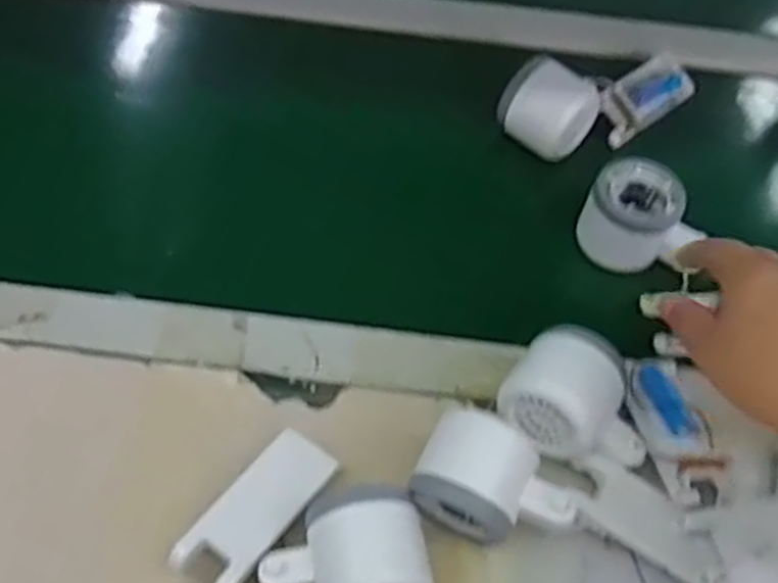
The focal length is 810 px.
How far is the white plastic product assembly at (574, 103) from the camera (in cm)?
60.6
